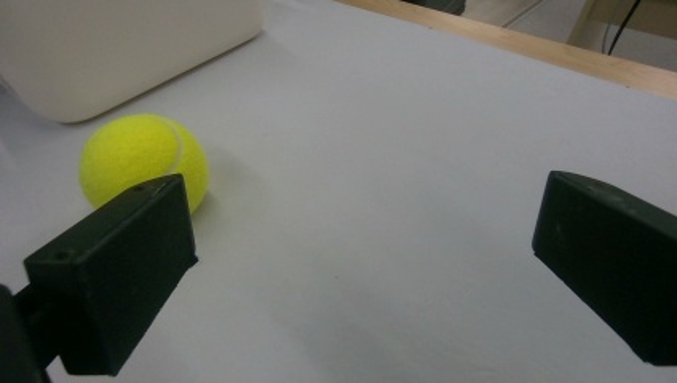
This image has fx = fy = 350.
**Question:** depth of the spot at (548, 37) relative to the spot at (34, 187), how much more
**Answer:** Roughly 1.558m

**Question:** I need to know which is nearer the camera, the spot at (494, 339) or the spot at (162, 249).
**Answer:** The spot at (162, 249)

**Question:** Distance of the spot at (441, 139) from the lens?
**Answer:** Roughly 0.269m

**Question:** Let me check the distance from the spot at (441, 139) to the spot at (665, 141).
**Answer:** Roughly 0.167m

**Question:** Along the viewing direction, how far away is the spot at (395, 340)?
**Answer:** Roughly 0.169m

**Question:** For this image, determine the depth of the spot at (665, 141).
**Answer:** Roughly 0.261m

